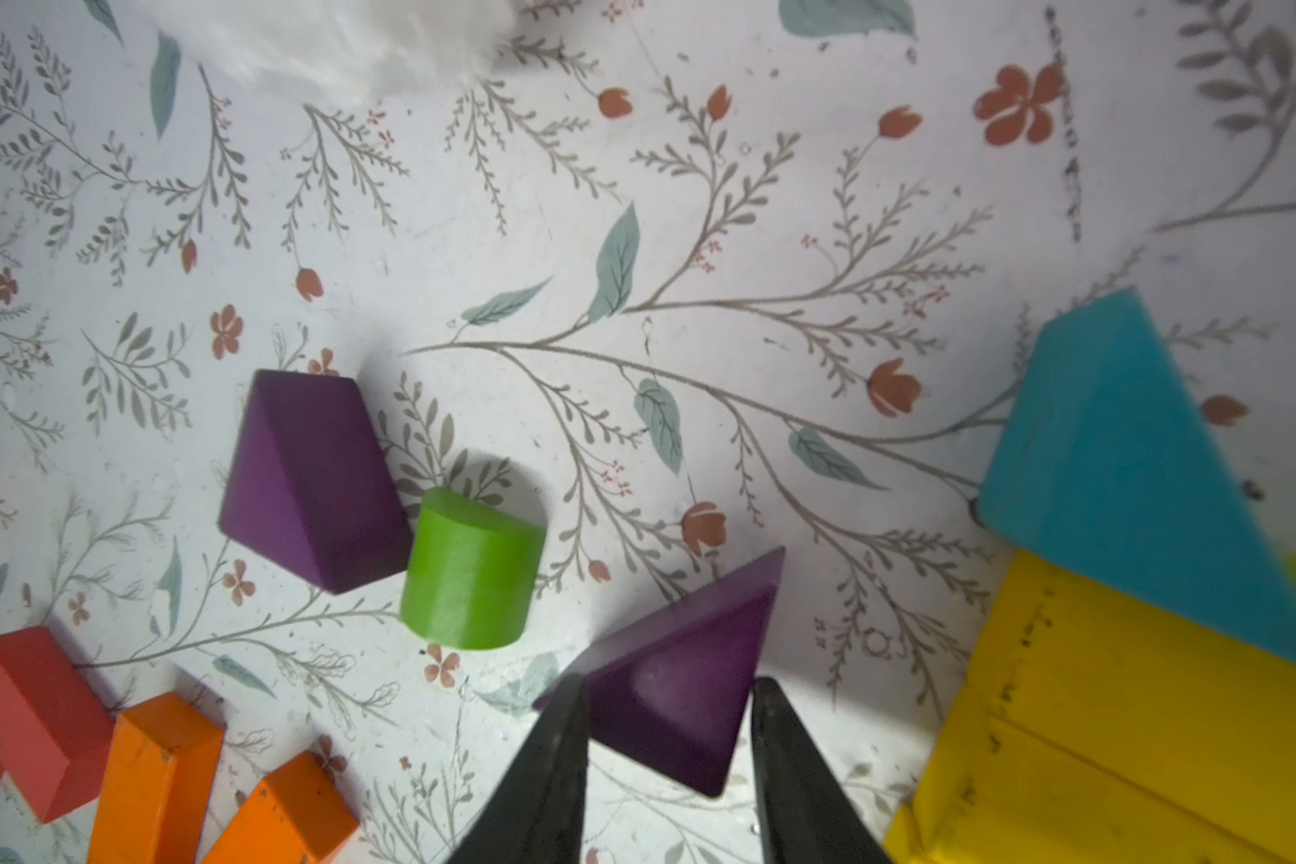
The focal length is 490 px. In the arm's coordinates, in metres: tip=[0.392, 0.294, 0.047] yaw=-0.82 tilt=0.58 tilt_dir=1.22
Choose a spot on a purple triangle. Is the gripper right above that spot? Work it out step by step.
Purple triangle: at (681, 681)
Going straight down, the gripper lands at: (676, 703)
Offset right in the picture: about 0.001 m
Offset up in the picture: about 0.003 m
Picture right, in the arm's axes = (cos(yaw), sin(yaw)) = (cos(-0.82), sin(-0.82)) = (0.682, -0.731)
Picture up, in the arm's axes = (-sin(yaw), cos(yaw)) = (0.731, 0.682)
Move = offset right * picture right + offset up * picture up = 0.001 * (0.682, -0.731) + 0.003 * (0.731, 0.682) = (0.003, 0.001) m
Goal = tip + move = (0.392, 0.294) + (0.003, 0.001) = (0.395, 0.295) m
Distance to move = sqrt(0.003^2 + 0.001^2) = 0.003 m
Lined up (within 0.02 m)? 0.003 < 0.02, so yes
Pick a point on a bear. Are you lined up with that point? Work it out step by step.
Bear: at (341, 36)
Going straight down, the gripper lands at: (676, 703)
Offset right in the picture: about -0.056 m
Offset up in the picture: about 0.116 m
Picture right, in the arm's axes = (cos(yaw), sin(yaw)) = (cos(-0.82), sin(-0.82)) = (0.682, -0.731)
Picture up, in the arm's axes = (-sin(yaw), cos(yaw)) = (0.731, 0.682)
Move = offset right * picture right + offset up * picture up = -0.056 * (0.682, -0.731) + 0.116 * (0.731, 0.682) = (0.047, 0.120) m
Goal = tip + move = (0.392, 0.294) + (0.047, 0.120) = (0.439, 0.414) m
Distance to move = sqrt(0.047^2 + 0.120^2) = 0.129 m
Lined up (within 0.02 m)? 0.129 >= 0.02, so no
